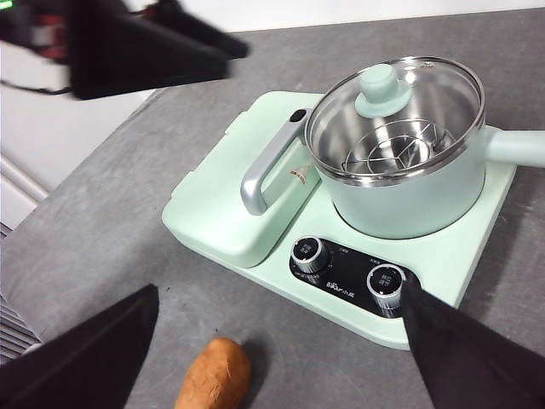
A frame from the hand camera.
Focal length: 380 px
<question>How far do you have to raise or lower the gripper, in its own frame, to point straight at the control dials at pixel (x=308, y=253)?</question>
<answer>10.8 centimeters down.</answer>
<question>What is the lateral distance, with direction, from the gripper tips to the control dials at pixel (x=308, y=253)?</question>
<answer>2.8 centimeters right.</answer>
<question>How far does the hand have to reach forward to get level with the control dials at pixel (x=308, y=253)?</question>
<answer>22.5 centimeters.</answer>
